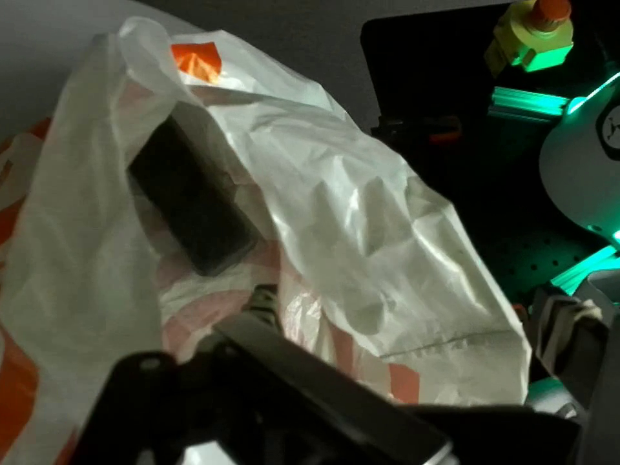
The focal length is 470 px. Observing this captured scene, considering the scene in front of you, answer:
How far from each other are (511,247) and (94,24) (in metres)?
0.480

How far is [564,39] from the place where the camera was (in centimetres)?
52.9

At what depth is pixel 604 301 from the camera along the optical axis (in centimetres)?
36.0

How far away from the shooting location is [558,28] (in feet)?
1.718

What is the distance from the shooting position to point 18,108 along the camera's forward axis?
426 millimetres

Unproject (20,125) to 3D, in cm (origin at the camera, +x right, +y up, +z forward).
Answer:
(-25.3, 9.4, 42.0)

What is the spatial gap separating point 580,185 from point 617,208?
40 mm

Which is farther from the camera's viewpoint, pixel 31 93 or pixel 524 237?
pixel 524 237

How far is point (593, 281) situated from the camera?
37.8cm

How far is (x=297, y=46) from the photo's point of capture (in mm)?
1500

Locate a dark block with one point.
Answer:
(193, 193)

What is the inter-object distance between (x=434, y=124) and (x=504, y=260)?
0.557 ft

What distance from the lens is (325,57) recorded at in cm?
148.5

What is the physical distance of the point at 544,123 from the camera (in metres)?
0.556

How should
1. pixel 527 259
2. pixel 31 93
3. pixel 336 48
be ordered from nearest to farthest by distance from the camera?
pixel 31 93, pixel 527 259, pixel 336 48

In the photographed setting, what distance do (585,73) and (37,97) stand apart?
592 millimetres

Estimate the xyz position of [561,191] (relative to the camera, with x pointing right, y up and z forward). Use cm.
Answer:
(26.7, 4.4, 49.9)
